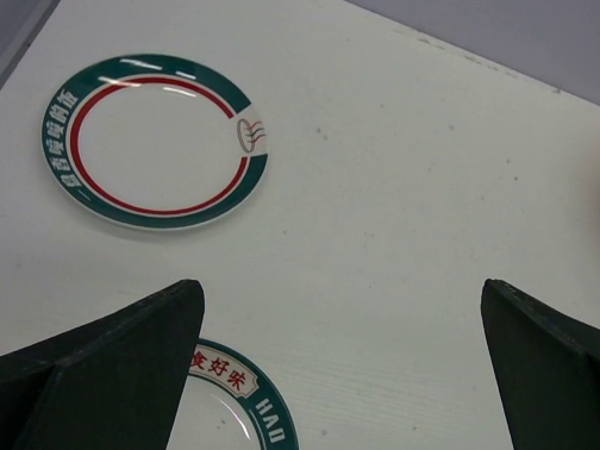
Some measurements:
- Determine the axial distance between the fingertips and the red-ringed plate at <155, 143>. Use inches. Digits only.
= 10.6
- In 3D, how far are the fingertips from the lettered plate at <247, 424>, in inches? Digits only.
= 10.7
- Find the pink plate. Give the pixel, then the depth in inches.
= not in frame
